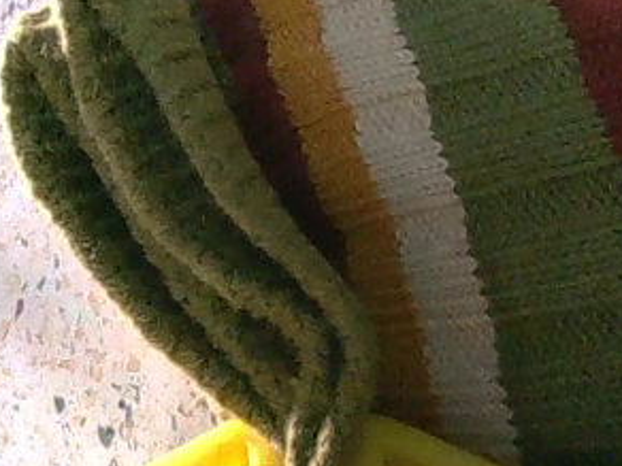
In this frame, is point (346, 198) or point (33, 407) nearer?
point (346, 198)

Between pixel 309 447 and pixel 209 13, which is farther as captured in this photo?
pixel 209 13

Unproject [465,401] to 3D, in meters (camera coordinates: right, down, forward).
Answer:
(0.016, 0.018, 0.090)

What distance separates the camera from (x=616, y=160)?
8.1cm

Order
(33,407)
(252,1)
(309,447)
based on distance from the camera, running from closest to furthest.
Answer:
1. (309,447)
2. (252,1)
3. (33,407)

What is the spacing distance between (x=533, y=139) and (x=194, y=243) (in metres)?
0.036

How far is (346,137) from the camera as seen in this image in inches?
3.81

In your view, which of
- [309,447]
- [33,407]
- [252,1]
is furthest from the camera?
[33,407]

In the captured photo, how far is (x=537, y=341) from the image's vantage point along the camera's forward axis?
85mm

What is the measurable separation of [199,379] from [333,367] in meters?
0.013

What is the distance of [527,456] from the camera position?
3.42 inches

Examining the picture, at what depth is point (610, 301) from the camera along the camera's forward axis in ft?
0.267

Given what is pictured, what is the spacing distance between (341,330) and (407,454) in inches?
0.54

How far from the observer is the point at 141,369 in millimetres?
135

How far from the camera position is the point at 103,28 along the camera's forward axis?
80 millimetres

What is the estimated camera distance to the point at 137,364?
0.135m

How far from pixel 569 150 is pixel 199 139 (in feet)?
0.121

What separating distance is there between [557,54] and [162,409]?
0.082 metres

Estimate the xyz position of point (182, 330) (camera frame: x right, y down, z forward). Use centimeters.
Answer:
(-1.3, 1.0, 8.4)

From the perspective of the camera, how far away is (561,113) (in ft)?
0.274

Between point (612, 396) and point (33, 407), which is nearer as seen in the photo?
point (612, 396)

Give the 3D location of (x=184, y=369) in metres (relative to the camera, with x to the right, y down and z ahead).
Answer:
(-0.012, 0.013, 0.084)
